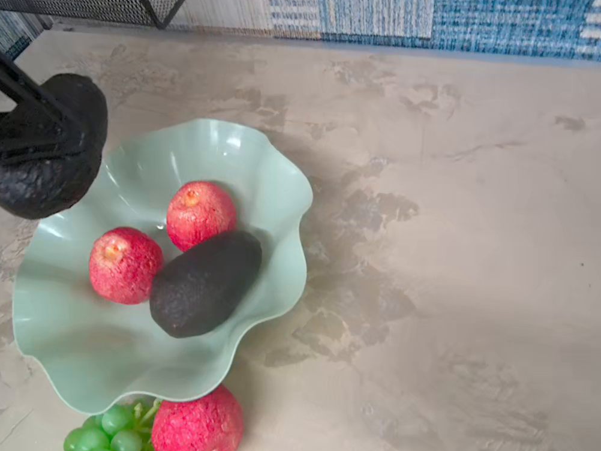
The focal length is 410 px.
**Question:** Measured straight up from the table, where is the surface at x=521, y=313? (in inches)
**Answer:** Relative to the table, the height of the surface at x=521, y=313 is 0.0in.

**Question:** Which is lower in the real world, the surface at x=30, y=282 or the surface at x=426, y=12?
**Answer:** The one that's lower is the surface at x=426, y=12.

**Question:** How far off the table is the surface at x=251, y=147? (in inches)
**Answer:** Relative to the table, the height of the surface at x=251, y=147 is 2.3in.

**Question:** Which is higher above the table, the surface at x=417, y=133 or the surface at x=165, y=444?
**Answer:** The one that's higher is the surface at x=165, y=444.

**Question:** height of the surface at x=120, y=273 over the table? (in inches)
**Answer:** Measured up from the table, the surface at x=120, y=273 is at 2.0in.

